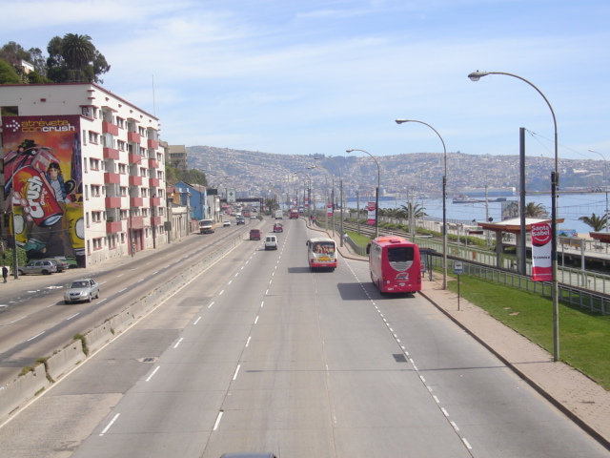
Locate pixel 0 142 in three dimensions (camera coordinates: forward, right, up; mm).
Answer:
(64688, -30608, 8670)

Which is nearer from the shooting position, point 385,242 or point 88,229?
point 385,242

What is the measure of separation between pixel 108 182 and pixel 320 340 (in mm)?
51519

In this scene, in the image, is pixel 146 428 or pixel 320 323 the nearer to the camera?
pixel 146 428

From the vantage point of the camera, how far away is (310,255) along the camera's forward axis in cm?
5231

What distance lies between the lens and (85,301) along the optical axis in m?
38.3

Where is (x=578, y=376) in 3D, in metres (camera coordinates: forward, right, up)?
(18.53, 7.86, -4.24)

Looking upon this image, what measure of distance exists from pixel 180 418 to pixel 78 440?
2.42 m

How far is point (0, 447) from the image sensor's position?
14078 millimetres

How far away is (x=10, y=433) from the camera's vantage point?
1507 centimetres

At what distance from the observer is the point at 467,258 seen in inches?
1948

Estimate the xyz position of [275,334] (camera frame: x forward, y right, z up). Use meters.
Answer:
(26.70, -1.21, -4.37)

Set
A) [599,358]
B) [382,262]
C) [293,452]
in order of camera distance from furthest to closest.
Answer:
[382,262], [599,358], [293,452]

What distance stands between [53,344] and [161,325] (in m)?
5.15

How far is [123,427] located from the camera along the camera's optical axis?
15195mm

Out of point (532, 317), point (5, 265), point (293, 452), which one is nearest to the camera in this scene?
point (293, 452)

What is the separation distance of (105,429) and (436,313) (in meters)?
19.6

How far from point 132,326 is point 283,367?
11.1 metres

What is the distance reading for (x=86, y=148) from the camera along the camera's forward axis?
6469 centimetres

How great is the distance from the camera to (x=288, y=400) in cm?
1714

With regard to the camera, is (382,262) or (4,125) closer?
(382,262)

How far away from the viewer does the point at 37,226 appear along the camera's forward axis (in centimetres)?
6066

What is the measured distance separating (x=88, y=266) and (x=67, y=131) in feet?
43.3
